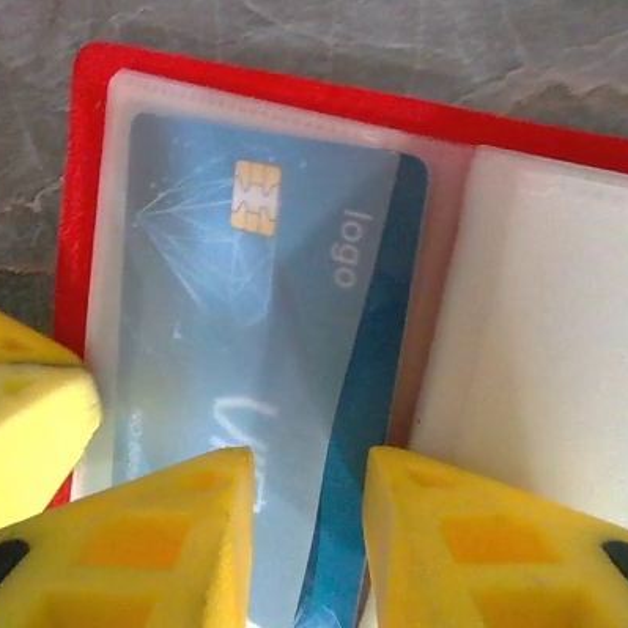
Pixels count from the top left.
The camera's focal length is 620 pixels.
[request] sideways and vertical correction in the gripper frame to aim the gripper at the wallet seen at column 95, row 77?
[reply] 4.1 cm left, 5.0 cm up
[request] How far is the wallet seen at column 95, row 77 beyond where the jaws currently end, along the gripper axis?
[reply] 4.8 cm
